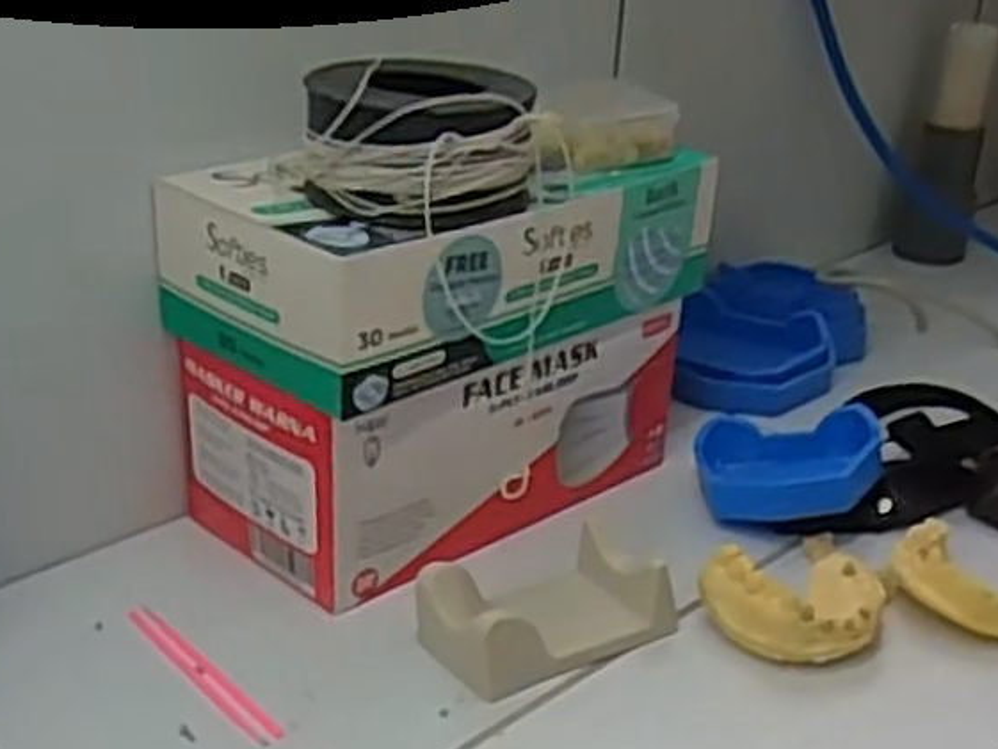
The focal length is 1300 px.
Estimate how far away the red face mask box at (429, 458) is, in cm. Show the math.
Opposite edges: (185, 483), (666, 446)
True size ≈ 20.9 cm
Apparent size = √((666 − 185)² + (483 − 446)²) = 482 px
Depth = focal length × true size / apparent size = 1300 × 20.9 / 482 = 56.4 cm
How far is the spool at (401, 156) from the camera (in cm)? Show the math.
Opposite edges: (295, 168), (536, 168)
True size ≈ 8.7 cm
Apparent size = 536 − 295 = 241 px
Depth = focal length × true size / apparent size = 1300 × 8.7 / 241 = 46.9 cm
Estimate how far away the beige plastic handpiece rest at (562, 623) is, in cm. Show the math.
Opposite edges: (418, 641), (669, 576)
True size ≈ 9.7 cm
Apparent size = √((669 − 418)² + (641 − 576)²) = 259 px
Depth = focal length × true size / apparent size = 1300 × 9.7 / 259 = 48.7 cm
